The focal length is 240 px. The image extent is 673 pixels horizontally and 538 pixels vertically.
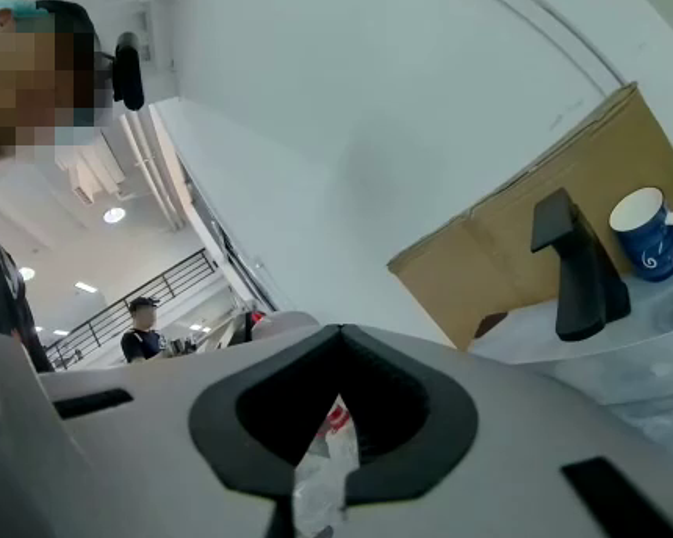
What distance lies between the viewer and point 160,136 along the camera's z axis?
3682 millimetres

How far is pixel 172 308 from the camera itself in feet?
20.715

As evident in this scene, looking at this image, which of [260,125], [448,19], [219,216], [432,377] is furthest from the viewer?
[219,216]

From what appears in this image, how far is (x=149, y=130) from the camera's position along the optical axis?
3498mm

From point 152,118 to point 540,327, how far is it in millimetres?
5545

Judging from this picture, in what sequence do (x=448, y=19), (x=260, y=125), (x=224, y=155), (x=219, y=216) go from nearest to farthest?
(x=448, y=19) < (x=260, y=125) < (x=224, y=155) < (x=219, y=216)

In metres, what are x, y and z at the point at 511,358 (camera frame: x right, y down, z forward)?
(0.257, 0.147, 0.308)

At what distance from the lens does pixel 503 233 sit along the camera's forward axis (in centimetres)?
33.7

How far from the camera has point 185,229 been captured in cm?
673.1

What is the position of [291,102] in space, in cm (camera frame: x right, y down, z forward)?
(-13.0, -45.4, 54.3)

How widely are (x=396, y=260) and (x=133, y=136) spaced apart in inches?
221.45

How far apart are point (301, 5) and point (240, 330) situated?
645 mm

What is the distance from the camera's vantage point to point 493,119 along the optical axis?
0.262 meters

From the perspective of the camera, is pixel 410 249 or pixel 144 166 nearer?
pixel 410 249

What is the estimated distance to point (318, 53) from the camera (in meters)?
0.388

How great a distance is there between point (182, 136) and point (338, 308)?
2124 mm

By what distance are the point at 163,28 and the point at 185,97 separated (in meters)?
0.485

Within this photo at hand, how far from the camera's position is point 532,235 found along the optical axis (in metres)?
0.190

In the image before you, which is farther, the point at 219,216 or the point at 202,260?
the point at 202,260

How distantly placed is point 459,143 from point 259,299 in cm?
551.1

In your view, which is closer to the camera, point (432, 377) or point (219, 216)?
point (432, 377)

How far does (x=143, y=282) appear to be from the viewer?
6.003 m

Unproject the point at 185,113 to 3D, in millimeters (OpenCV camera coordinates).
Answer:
(-1157, -1097, 1342)
